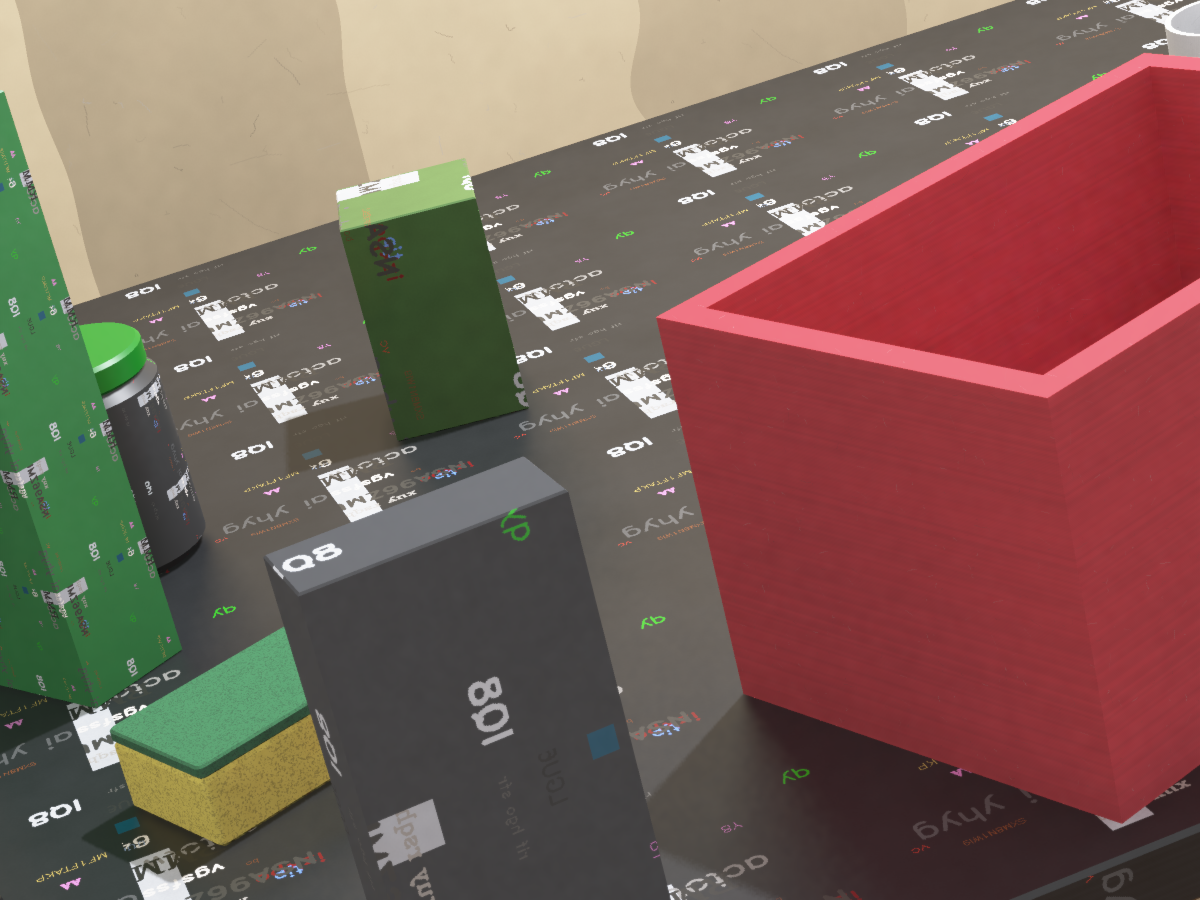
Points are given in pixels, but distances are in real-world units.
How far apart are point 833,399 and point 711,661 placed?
197mm

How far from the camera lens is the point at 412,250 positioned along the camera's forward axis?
1.470 meters

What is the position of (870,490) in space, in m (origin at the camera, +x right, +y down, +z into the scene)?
(0.100, 0.015, 1.057)

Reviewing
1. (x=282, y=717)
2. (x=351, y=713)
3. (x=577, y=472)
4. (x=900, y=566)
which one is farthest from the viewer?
(x=577, y=472)

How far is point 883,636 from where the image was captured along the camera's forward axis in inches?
42.90

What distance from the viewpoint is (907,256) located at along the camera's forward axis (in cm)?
117.8

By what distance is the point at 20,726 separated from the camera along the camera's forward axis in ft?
4.270

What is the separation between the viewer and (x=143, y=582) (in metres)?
1.314

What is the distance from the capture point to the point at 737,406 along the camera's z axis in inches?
43.20

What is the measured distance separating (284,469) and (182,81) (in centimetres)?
40.5

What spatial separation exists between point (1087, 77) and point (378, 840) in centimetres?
101.7

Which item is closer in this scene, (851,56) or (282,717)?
(282,717)

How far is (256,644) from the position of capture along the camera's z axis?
4.048 feet

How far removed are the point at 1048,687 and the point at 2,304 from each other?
491 mm

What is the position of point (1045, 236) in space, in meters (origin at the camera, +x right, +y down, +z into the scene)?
(0.191, -0.092, 1.231)

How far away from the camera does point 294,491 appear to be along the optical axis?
1480mm

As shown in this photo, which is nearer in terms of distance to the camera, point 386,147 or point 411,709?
point 411,709
